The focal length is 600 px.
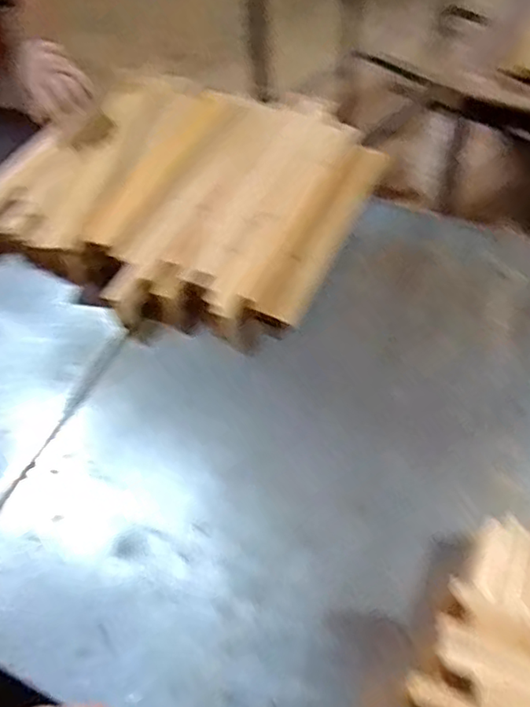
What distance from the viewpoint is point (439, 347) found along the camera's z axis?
89.4 cm

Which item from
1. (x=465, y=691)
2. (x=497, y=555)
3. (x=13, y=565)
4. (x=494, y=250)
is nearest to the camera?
(x=465, y=691)

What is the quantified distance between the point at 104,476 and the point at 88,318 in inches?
10.49

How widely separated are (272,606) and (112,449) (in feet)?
0.983

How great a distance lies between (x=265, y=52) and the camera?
208.6 cm

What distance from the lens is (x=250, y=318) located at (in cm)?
93.5

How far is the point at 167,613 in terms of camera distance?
73.7 cm

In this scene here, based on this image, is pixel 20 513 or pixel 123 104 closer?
pixel 20 513

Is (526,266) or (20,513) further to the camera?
(526,266)

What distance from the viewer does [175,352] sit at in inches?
36.33

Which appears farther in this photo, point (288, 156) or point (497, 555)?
point (288, 156)

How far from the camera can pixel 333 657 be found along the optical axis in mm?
692

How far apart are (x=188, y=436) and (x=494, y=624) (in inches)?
17.70

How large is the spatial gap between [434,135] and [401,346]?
37.47 inches

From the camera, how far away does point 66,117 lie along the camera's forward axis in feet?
3.686

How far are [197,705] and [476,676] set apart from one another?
0.975 feet

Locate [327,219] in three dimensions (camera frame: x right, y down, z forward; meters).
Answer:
(0.107, -0.233, 1.017)

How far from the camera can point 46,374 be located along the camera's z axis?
92.5 cm

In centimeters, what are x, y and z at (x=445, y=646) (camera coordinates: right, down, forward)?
(16.5, 26.5, 57.5)

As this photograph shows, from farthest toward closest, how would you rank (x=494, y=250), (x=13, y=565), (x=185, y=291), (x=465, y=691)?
(x=494, y=250) > (x=185, y=291) > (x=13, y=565) > (x=465, y=691)

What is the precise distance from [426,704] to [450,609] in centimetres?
8.2

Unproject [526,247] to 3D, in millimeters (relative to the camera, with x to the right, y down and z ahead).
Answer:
(448, -184, 1019)

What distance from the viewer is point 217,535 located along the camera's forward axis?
793 mm
